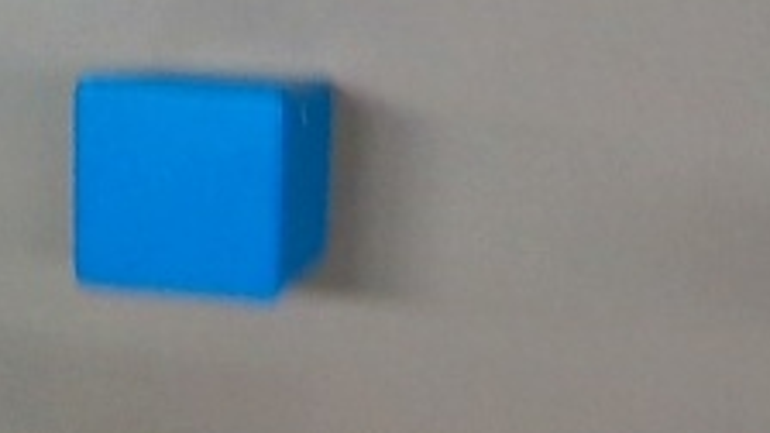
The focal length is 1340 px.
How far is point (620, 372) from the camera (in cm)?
34.4
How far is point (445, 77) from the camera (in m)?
0.333
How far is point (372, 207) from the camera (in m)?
0.342
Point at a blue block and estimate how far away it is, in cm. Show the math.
Pixel: (197, 170)
Edge pixels: (74, 181), (328, 190)
Apparent span = √((328 − 74)² + (190 − 181)²) = 254 px
Physical span ≈ 6.0 cm
Depth = focal length × physical span / apparent span = 1340 × 6.0 / 254 = 31.7 cm
